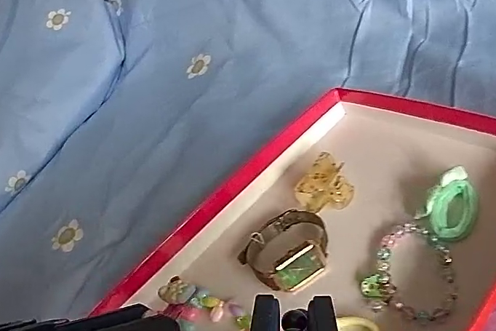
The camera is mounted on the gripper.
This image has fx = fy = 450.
### Which way should the camera pan to bring the green scrunchie to the middle of the frame: right or left?
Right

### Where would you grab the gold charm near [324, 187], its right or left side, to pull it in toward the middle of the image?
Left

### To carry something from the watch over to the green scrunchie, which direction in the camera image does the arm travel, right or left?
Right

### For a person standing where the camera is and facing the same way, which hand, left or right, is nearer to the red-rimmed box near [393, 148]?
Right

### With a gradient filter shading the upper part of the frame, which of the gold charm or the watch receives heavier shading?
The gold charm

### Where should a robot be, right or left of the gold charm, to pull it away from the side edge of the picture it's nearest?
Left

